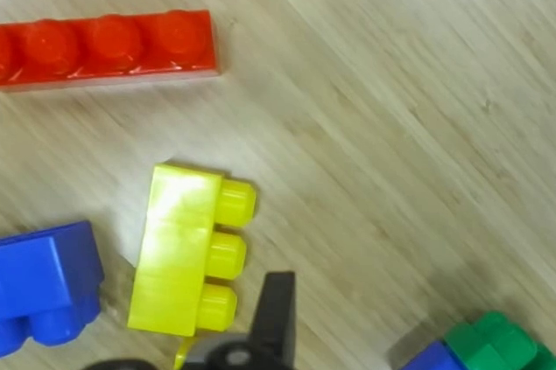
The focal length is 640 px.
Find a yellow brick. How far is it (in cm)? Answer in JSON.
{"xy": [173, 248], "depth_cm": 36.2}
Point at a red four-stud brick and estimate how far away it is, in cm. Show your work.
Pixel: (86, 51)
Edges: (84, 19), (88, 84)
Size in pixels = sqrt((88 - 84)**2 + (84 - 19)**2) = 65 px
Real size ~ 3.4 cm
Distance from the camera = focal length * real size / size in pixels = 640 * 3.4 / 65 = 33.5 cm
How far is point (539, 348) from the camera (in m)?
0.386
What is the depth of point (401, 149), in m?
0.395
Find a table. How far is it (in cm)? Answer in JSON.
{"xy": [411, 122], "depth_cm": 39.4}
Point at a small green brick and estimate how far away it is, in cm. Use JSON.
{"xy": [500, 362], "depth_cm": 34.8}
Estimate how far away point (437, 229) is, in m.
0.403
